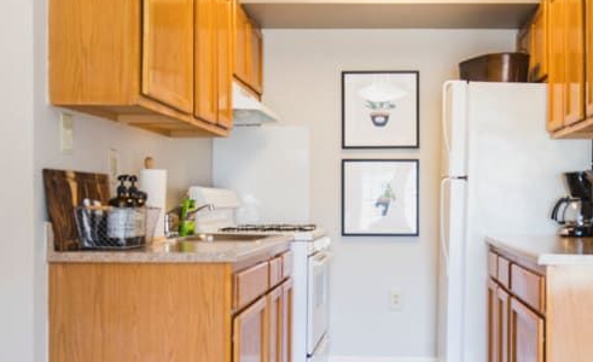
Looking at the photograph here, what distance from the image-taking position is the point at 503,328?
7.72 ft

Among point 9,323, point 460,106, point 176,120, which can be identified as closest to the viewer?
point 9,323

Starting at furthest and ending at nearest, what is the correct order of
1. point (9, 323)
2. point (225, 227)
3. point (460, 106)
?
1. point (225, 227)
2. point (460, 106)
3. point (9, 323)

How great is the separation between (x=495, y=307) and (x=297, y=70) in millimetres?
1990

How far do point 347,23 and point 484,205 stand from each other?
1.49 metres

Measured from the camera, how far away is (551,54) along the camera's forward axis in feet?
8.67

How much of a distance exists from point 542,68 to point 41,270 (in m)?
2.45

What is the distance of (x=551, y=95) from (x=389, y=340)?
5.99 ft

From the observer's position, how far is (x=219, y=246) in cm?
218

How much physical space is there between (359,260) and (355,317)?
37 centimetres

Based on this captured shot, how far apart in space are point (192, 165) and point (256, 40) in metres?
0.87

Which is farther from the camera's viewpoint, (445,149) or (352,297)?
(352,297)

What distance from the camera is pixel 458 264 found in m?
2.80

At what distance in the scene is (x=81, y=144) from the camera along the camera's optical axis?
2197mm

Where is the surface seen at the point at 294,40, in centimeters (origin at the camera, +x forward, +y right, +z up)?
(372, 0, 91)

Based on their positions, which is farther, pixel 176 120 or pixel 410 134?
pixel 410 134

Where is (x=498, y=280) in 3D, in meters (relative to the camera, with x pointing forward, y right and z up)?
(2.47, 0.93, -0.46)

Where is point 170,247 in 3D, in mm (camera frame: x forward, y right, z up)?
(2161, -452, -250)

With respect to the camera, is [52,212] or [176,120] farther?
[176,120]

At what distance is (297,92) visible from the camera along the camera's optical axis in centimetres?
370

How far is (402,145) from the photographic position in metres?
3.56

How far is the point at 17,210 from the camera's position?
1903 millimetres

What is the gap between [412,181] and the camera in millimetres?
3553
